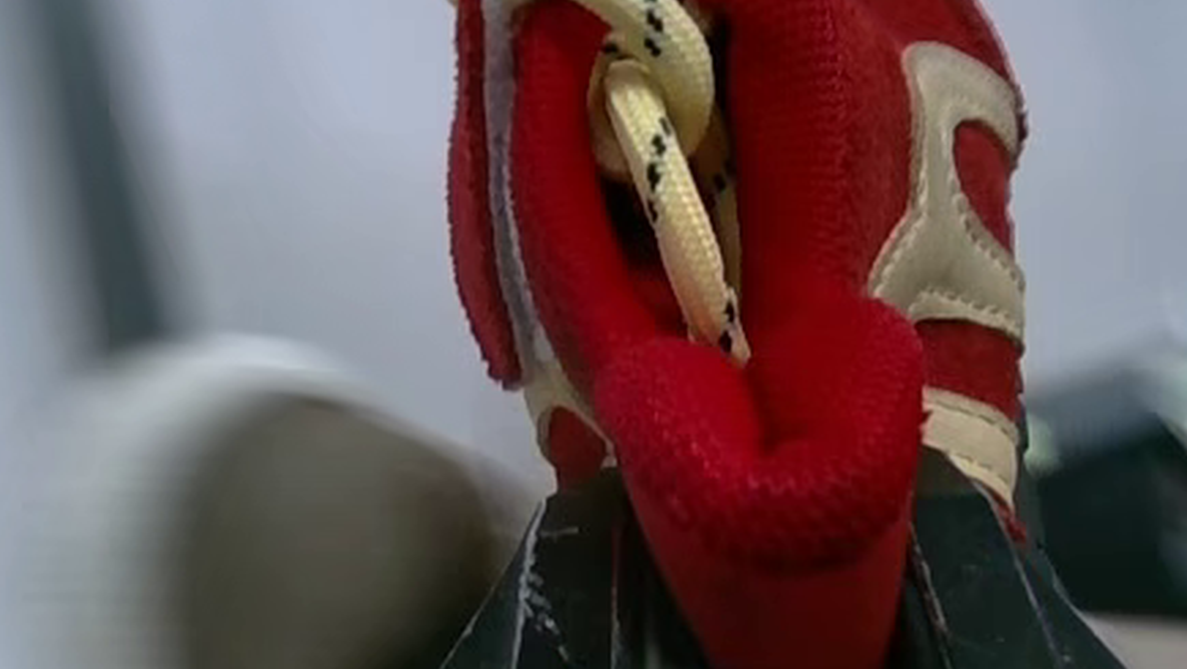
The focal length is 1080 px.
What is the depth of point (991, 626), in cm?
6.3
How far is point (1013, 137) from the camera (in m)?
0.11
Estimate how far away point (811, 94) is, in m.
0.07
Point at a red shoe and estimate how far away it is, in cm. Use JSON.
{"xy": [866, 91], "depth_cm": 7.6}
